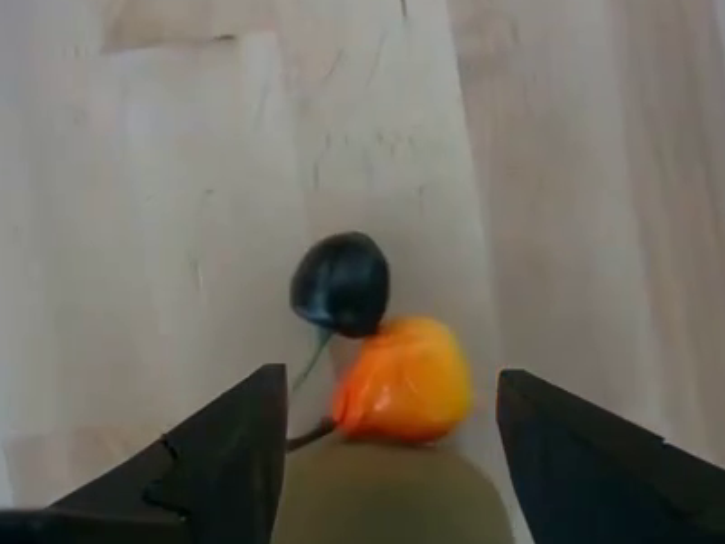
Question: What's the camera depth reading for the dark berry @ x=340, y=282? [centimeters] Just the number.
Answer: 13.5

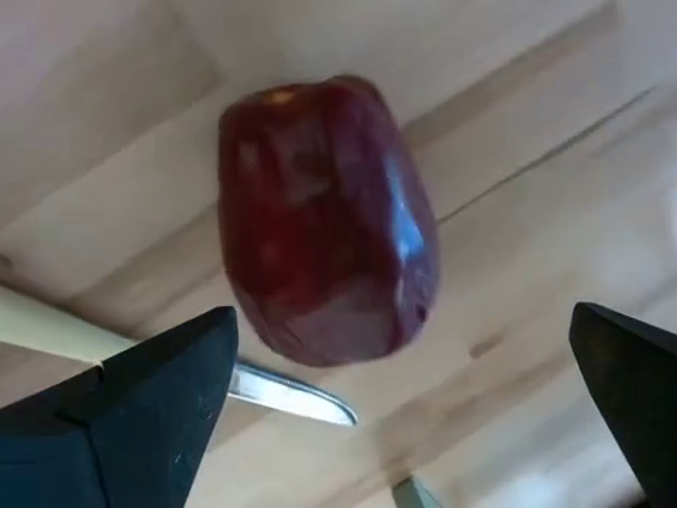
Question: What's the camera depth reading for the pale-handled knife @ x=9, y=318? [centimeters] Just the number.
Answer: 15.9

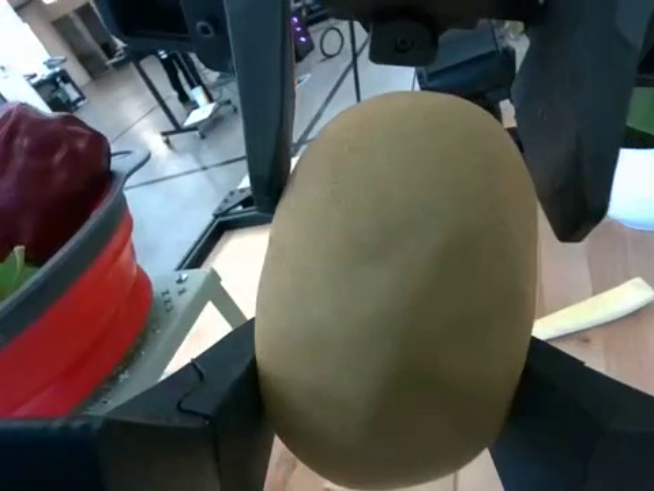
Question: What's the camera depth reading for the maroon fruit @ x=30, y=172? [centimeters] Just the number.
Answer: 21.8

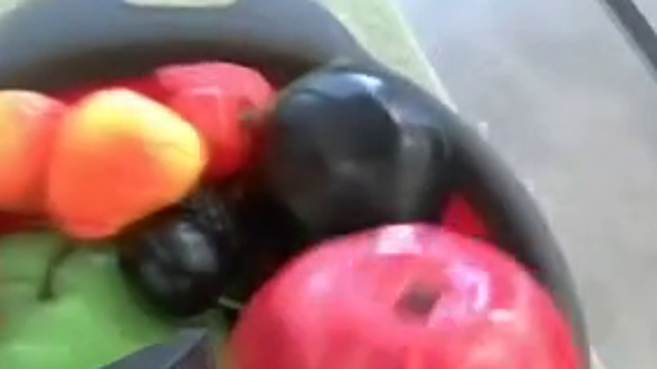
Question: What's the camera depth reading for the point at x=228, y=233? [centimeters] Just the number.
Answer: 18.4

